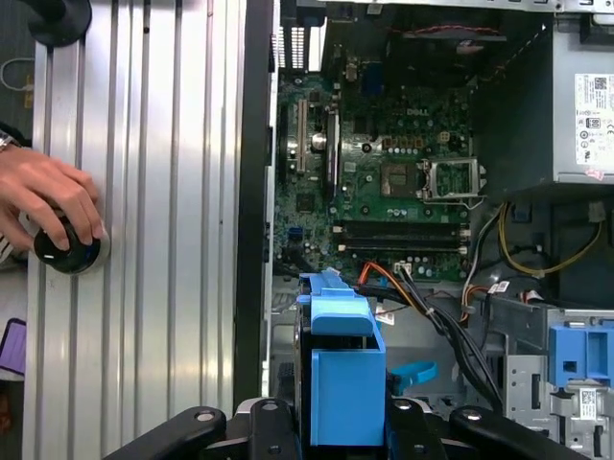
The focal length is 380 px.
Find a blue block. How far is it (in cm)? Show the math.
Pixel: (580, 352)
Edge pixels: (581, 328), (581, 379)
Span in pixels = 379 - 328 = 51 px
Actual span: about 4.0 cm
Distance = focal length * actual span / span in pixels = 380 * 4.0 / 51 = 29.8 cm
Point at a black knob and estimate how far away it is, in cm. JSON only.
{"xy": [59, 24], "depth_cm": 46.5}
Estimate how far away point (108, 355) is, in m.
0.460
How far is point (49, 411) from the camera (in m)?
0.456
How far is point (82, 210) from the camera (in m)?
0.412
